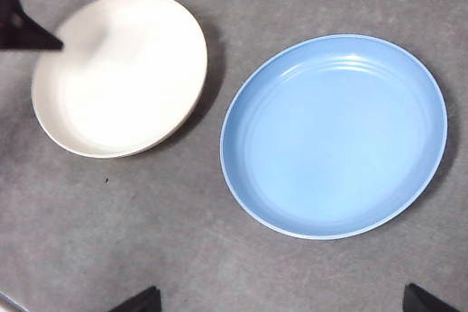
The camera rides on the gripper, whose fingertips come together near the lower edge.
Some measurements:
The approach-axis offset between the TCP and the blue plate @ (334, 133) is 27 centimetres.
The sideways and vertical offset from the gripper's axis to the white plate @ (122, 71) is 19 centimetres left and 4 centimetres up.
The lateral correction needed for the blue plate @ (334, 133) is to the right.
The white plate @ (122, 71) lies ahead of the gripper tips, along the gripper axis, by 40 centimetres.
